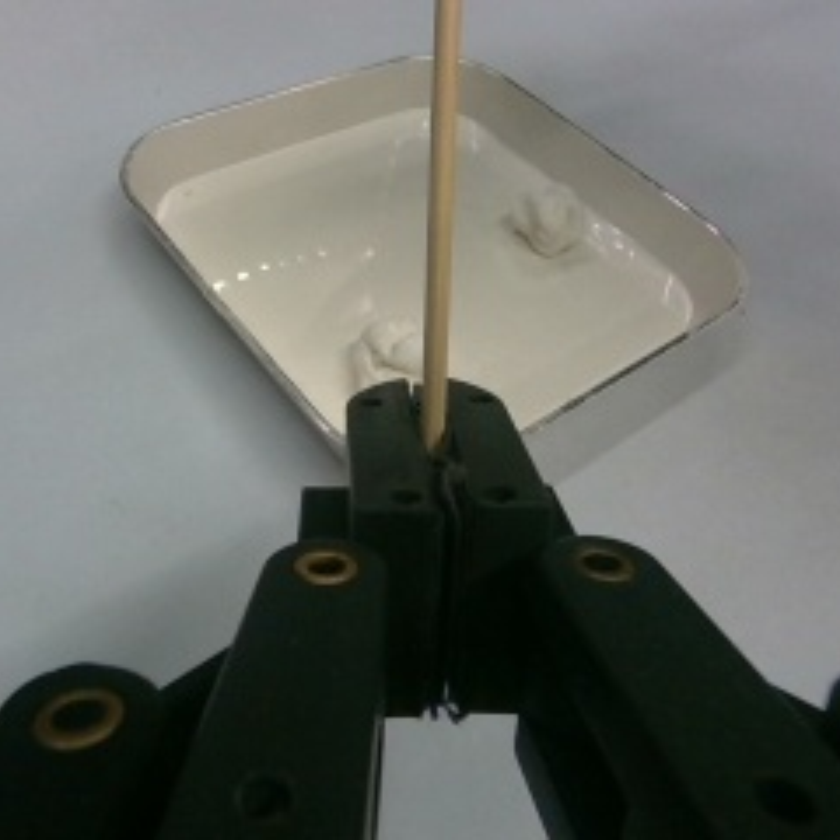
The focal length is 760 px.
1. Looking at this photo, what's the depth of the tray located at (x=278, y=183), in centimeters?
25.4 centimeters.
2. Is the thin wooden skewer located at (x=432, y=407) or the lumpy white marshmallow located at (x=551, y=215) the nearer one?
The thin wooden skewer.
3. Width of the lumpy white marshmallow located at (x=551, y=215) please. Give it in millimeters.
21 millimeters.
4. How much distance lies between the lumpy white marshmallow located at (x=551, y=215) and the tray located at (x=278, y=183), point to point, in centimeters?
9.0 centimeters.
